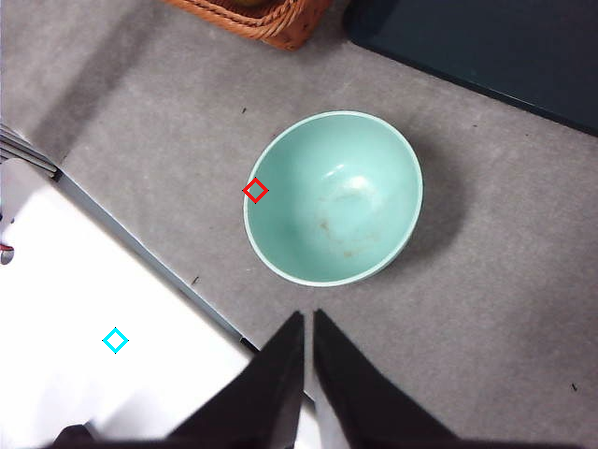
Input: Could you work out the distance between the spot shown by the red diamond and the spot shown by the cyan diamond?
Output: 18.9 centimeters
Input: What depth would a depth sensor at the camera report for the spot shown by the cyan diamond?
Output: 36.1 centimeters
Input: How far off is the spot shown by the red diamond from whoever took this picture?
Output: 29.6 centimeters
